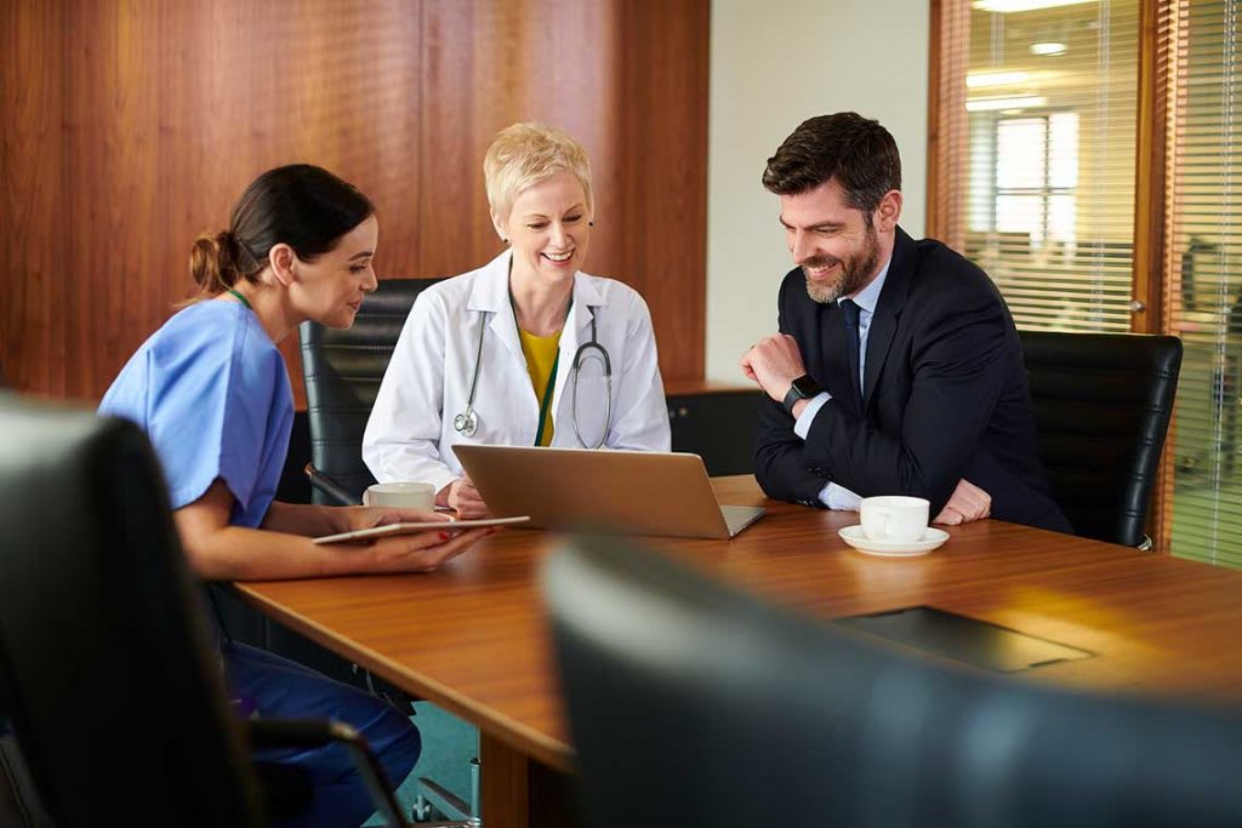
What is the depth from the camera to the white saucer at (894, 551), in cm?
202.9
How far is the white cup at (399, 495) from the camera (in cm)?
216.6
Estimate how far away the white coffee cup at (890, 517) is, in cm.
203.9
